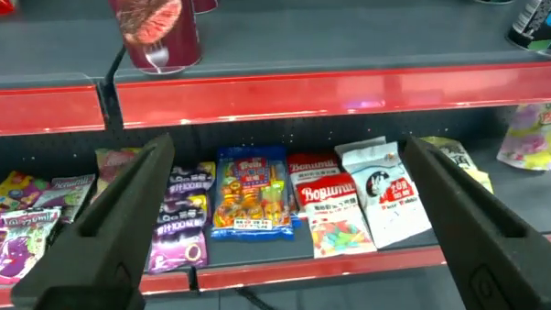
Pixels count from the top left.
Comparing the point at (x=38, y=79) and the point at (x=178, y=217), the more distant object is the point at (x=178, y=217).
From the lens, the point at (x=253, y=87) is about 26.9 centimeters away.
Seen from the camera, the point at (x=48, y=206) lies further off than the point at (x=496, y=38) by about 29.9 centimeters.
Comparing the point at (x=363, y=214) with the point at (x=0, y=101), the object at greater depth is the point at (x=363, y=214).
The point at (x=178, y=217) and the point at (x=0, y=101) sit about 40.3 centimeters from each other.
